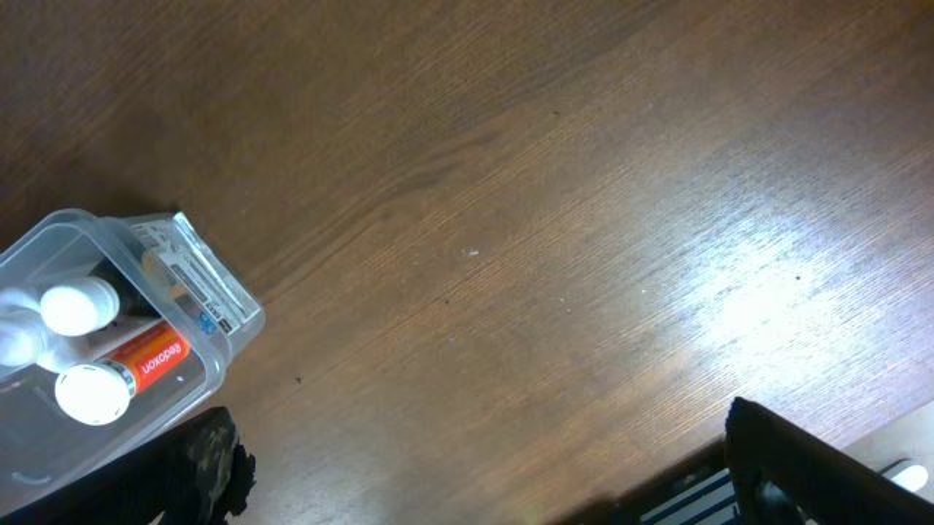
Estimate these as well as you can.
Q1. what sideways move puts the gripper in line with the white cap at x=79, y=305? Roughly is fine.
A1. left 0.21 m

Q2. How far ahead of your fingertips is the white cap at x=79, y=305, counting only the way the gripper faces? Roughly is fine.
A2. about 0.15 m

